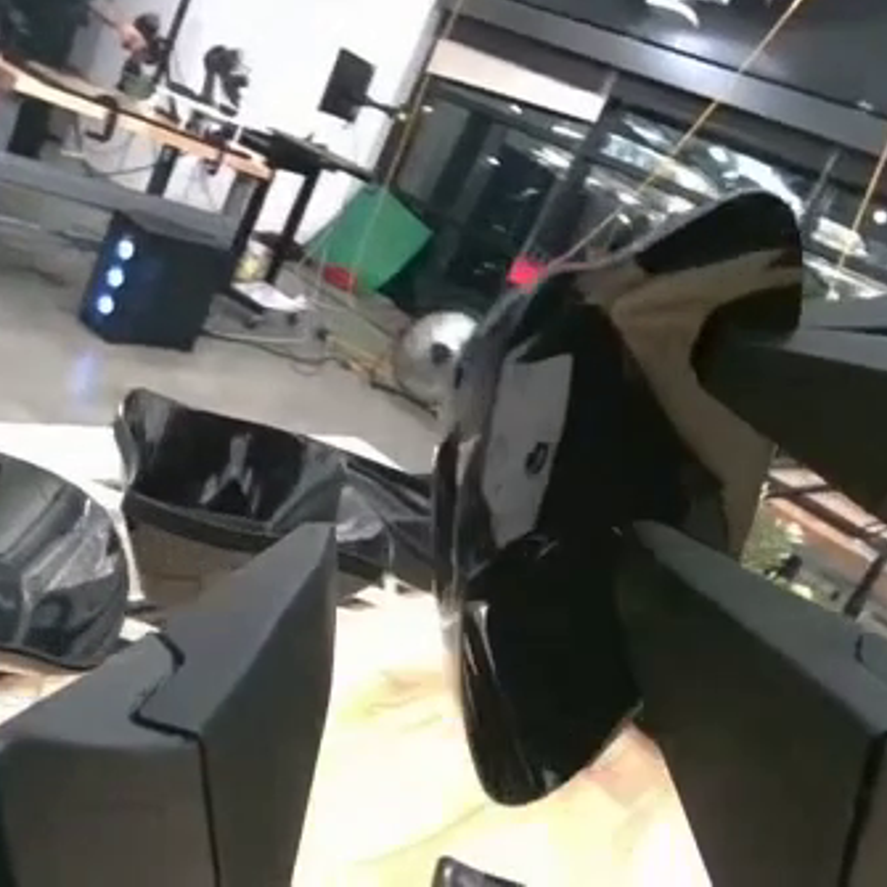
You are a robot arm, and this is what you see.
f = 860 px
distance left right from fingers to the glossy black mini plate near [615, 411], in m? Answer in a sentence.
The left-right offset of the glossy black mini plate near [615, 411] with respect to the end effector is 0.021 meters right.
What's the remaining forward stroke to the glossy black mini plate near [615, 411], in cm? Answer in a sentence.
The fingertips would draw level with the glossy black mini plate near [615, 411] after a forward move of 2.6 centimeters.
